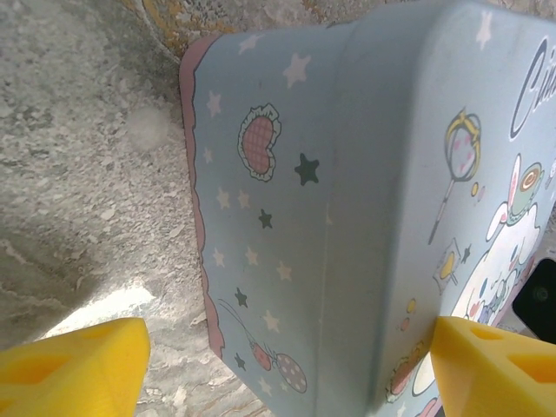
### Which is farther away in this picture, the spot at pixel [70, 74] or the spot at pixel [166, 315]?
the spot at pixel [166, 315]

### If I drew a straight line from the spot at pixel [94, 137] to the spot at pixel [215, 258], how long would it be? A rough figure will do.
about 48 mm

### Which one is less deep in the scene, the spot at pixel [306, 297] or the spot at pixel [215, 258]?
the spot at pixel [306, 297]

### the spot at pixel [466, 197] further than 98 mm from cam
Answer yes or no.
no

